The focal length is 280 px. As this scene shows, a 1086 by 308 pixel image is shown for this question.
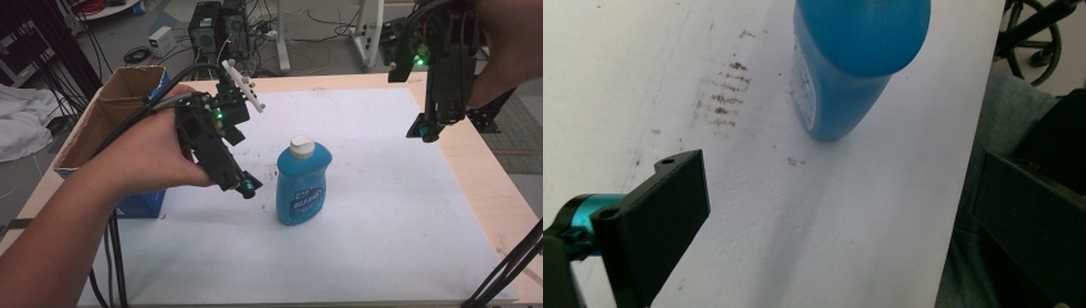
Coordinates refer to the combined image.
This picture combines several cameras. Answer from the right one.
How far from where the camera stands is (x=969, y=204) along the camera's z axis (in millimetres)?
357

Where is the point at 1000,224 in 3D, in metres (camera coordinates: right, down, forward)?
(0.059, 0.022, 0.087)

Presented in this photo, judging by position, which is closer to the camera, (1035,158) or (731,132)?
(731,132)

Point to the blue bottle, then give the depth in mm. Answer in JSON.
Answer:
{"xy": [851, 63], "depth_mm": 107}

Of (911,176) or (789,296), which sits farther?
(911,176)

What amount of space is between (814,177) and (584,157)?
20.3 cm

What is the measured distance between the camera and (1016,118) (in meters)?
0.355

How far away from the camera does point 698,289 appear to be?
0.784 ft

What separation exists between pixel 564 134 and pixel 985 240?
0.459 metres

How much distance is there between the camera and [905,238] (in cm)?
25.9

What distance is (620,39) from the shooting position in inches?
10.07

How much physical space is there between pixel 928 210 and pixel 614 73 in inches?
12.55

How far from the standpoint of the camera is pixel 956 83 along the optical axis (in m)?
0.278

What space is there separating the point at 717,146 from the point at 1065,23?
4.403ft

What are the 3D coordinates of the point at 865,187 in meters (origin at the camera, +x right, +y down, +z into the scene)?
(0.047, 0.030, 0.261)

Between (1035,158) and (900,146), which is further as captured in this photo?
(1035,158)

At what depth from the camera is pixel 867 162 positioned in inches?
10.36

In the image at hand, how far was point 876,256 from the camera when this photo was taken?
255mm
